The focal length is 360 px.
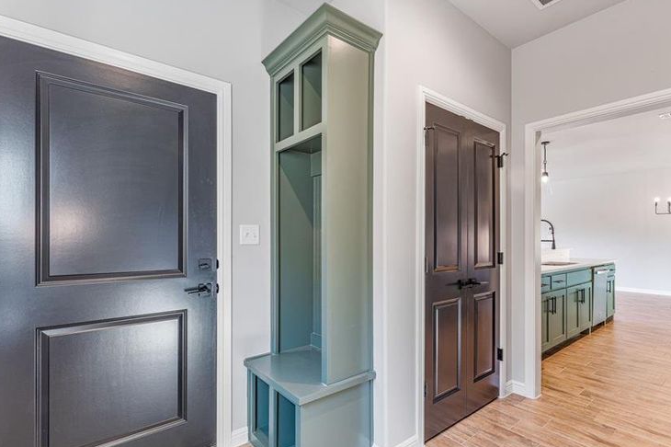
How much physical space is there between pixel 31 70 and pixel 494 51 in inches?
114

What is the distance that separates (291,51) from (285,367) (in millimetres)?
1803

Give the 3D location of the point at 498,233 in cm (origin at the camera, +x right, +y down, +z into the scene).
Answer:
(128, 8, 272)

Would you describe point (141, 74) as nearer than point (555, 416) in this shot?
Yes

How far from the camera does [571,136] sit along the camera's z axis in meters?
4.98

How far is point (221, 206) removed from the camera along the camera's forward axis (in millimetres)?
2095

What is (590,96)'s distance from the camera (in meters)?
2.47

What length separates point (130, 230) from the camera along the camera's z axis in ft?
6.02

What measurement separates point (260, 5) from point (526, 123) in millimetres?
2131

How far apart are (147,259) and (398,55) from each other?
176 centimetres

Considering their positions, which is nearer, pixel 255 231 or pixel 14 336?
pixel 14 336

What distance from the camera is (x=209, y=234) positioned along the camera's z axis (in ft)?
6.70

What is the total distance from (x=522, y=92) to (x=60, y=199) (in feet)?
10.4

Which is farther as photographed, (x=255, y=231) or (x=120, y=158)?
(x=255, y=231)

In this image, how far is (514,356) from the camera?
9.11 ft

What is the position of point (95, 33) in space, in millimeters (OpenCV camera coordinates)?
(-1138, -899, 1794)

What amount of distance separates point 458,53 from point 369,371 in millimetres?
2158

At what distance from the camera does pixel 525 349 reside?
272cm

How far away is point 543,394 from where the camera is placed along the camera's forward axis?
2.73 metres

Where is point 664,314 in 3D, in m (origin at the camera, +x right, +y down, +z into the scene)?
(5.38, 1.48, 5.50)

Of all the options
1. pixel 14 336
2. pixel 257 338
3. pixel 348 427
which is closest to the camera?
pixel 14 336

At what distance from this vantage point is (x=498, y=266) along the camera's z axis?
2726mm

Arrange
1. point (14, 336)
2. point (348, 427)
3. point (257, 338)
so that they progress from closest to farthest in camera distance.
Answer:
point (14, 336) < point (348, 427) < point (257, 338)
